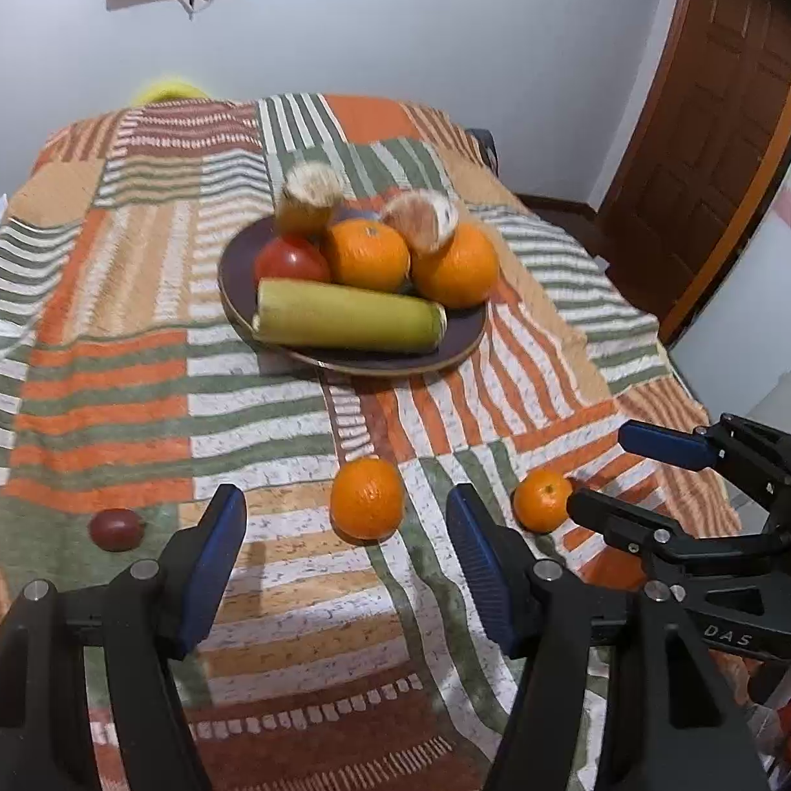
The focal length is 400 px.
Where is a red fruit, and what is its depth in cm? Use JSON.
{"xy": [291, 258], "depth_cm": 22.2}
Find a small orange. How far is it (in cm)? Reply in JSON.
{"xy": [366, 499], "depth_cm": 15.9}
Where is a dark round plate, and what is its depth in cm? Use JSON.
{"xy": [237, 289], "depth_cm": 24.2}
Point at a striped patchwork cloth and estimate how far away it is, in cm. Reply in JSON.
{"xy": [75, 371], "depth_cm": 20.3}
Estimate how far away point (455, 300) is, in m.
0.26
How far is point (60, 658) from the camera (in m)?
0.05
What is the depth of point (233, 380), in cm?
22.1
